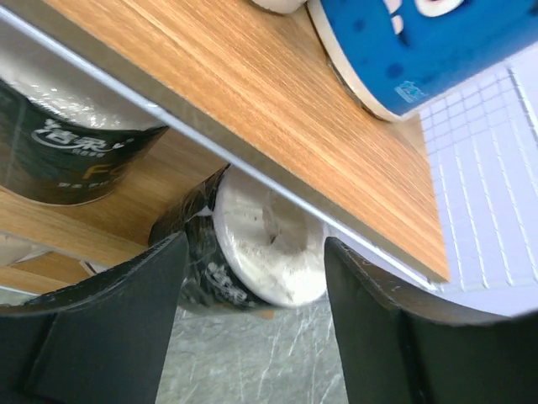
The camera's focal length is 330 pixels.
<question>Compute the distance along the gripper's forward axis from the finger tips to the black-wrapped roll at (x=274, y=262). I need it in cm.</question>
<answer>1.4 centimetres</answer>
